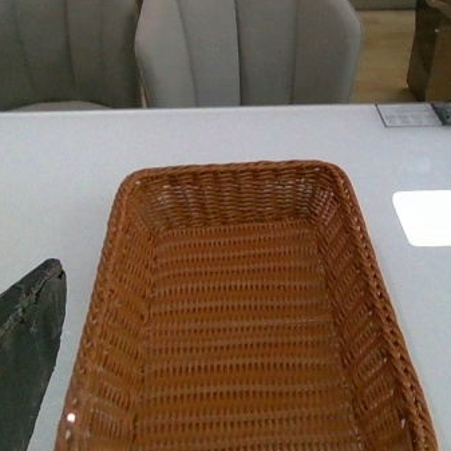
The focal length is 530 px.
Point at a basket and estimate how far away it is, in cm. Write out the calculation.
Pixel: (244, 345)
Opposite edges: (88, 317), (394, 315)
Span in the image = sqrt((394 - 88)**2 + (317 - 315)**2) = 306 px
True span ~ 23.8 cm
Depth = focal length * true span / span in the image = 530 * 23.8 / 306 = 41.2 cm
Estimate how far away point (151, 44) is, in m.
1.02
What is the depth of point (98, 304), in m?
0.43
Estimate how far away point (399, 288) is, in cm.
52.4
